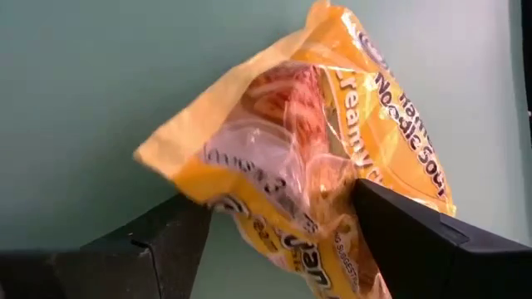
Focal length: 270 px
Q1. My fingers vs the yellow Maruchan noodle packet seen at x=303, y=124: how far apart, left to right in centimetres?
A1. right 0.2 centimeters

